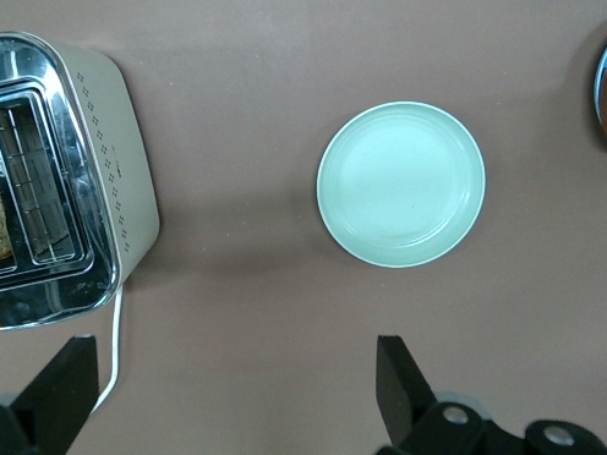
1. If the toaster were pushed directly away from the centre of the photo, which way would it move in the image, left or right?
Left.
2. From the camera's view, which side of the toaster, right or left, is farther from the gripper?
Left.
